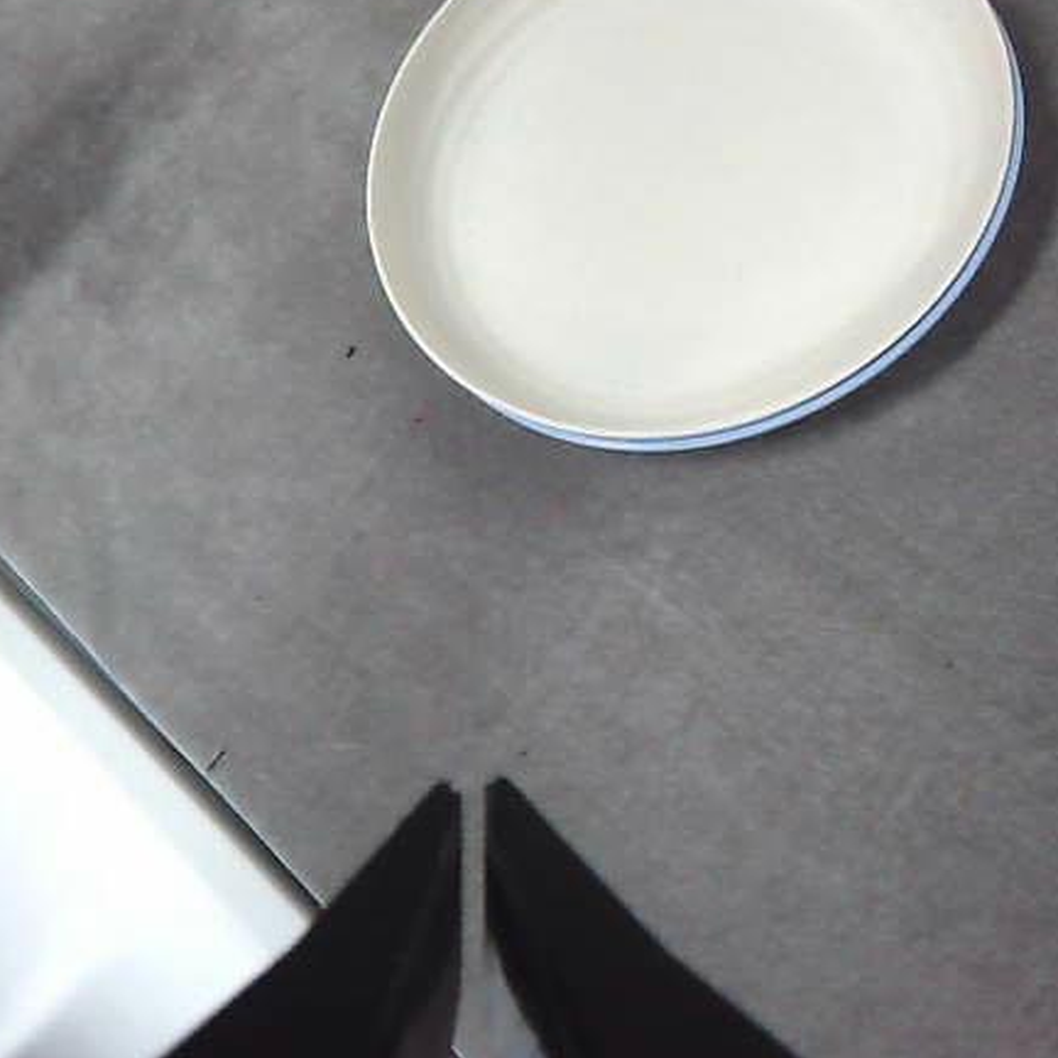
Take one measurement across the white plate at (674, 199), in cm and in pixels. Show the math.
Physical size ≈ 20.8 cm
Opposite edges: (368, 209), (1005, 209)
Size in the image = 1005 − 368 = 637 px
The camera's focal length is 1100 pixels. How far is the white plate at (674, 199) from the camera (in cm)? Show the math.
Distance from the camera = focal length × physical size / size in the image = 1100 × 20.8 / 637 = 35.9 cm
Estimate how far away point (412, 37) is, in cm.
45.1
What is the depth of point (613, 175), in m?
0.389
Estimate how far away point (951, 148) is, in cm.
33.4
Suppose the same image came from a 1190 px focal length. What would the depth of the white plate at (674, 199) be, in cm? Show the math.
Distance from the camera = focal length × physical size / size in the image = 1190 × 20.8 / 637 = 38.9 cm
